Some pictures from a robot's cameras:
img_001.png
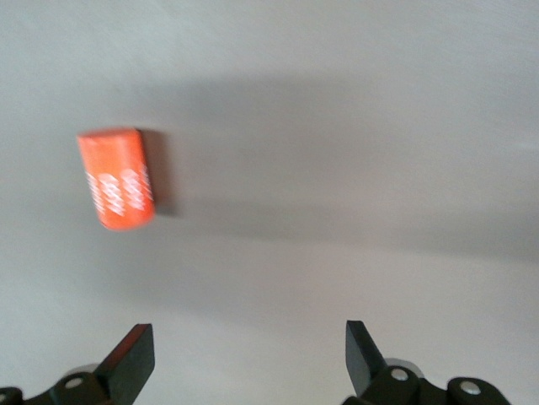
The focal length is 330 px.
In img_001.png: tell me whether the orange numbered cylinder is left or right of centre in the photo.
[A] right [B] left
[B] left
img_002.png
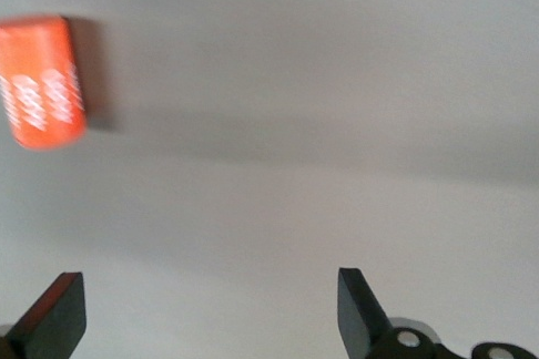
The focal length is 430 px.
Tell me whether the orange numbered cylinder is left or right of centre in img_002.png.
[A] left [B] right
[A] left
